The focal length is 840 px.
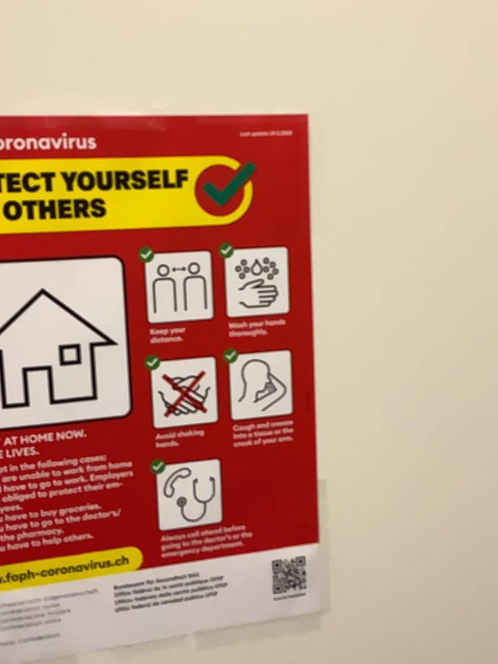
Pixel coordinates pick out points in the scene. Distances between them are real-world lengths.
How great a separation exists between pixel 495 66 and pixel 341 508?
40cm

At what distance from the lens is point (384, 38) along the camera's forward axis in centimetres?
67

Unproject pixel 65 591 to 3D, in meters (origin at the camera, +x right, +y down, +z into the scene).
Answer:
(-0.15, 0.21, 0.66)

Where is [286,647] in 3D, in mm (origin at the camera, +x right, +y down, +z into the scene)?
(32, 273, 728)

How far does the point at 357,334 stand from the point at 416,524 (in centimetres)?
18

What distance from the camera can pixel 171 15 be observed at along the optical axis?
2.04 feet

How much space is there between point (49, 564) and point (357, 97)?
44cm

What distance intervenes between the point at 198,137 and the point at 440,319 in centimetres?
26

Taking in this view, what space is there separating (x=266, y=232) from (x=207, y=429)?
0.17 m

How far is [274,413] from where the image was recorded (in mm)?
686

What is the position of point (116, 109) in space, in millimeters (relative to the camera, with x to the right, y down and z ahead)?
(-100, -167, 624)

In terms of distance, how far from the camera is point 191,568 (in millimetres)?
692

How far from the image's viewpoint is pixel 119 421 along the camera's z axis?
0.66 metres

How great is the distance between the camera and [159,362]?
660mm

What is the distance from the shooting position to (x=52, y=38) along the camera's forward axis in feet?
1.98

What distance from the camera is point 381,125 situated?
2.22 feet

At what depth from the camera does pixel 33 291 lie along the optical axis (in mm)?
628
